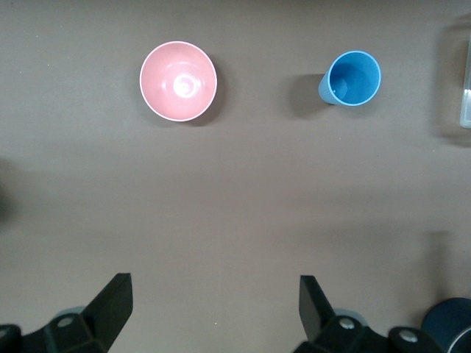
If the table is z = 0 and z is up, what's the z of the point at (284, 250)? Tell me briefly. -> It's 0.000 metres up.
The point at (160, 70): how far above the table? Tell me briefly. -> It's 0.024 metres up.
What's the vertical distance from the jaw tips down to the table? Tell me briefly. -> The drop is 0.410 metres.
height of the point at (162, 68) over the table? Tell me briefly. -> Its height is 0.023 metres.
